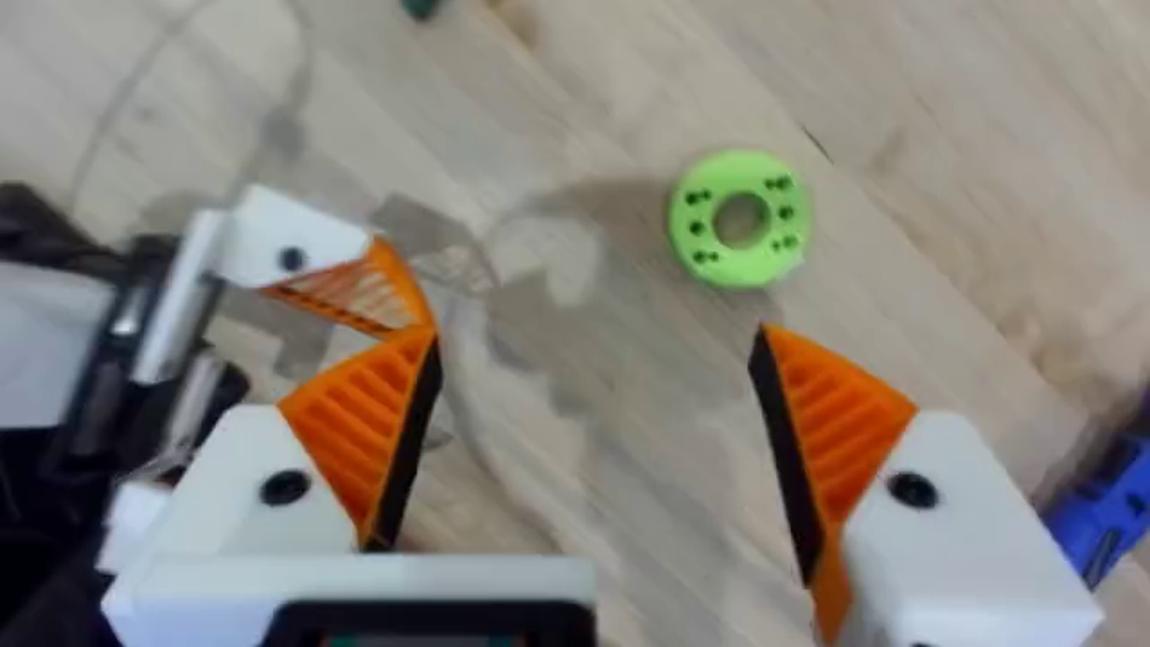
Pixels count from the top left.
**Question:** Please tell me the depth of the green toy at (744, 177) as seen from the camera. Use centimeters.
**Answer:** Depth: 41.3 cm.

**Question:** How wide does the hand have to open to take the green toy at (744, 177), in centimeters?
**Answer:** Best guess: 9.0 cm.

